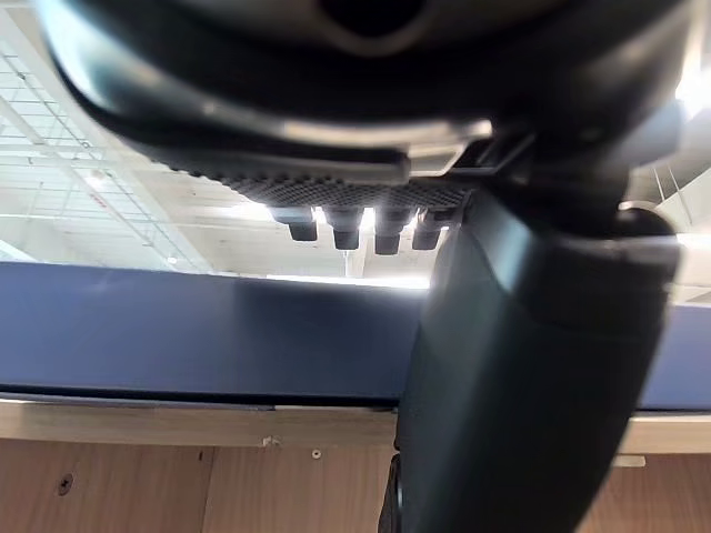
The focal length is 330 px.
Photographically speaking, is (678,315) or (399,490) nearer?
(399,490)

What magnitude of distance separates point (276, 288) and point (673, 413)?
14.3 cm

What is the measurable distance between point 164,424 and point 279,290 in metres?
0.050

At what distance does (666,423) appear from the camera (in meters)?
0.106

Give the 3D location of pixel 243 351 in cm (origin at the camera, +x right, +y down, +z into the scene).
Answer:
(-3.8, 2.0, 9.9)

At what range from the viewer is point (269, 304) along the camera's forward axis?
11.1 cm

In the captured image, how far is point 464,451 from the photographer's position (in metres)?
0.054

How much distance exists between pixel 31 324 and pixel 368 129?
117 millimetres

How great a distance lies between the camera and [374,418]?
99 mm

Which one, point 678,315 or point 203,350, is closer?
point 203,350

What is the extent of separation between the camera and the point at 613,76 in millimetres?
41

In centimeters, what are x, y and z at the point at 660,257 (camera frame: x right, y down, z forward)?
(3.6, -0.3, 4.1)

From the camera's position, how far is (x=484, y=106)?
4.5cm

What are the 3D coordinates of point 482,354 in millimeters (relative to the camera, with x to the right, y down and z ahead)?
(17, 11, 50)

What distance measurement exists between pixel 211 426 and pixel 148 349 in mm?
30

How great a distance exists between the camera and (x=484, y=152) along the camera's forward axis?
0.052 meters

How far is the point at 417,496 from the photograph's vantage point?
6.7 centimetres

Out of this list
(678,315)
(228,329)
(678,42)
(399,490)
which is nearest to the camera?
(678,42)

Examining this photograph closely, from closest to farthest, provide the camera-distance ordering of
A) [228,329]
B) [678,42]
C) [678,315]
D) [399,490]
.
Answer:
[678,42], [399,490], [228,329], [678,315]

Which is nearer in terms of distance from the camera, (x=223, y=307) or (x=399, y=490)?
(x=399, y=490)

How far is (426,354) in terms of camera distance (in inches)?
2.91

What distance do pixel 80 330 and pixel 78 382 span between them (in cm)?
1.6
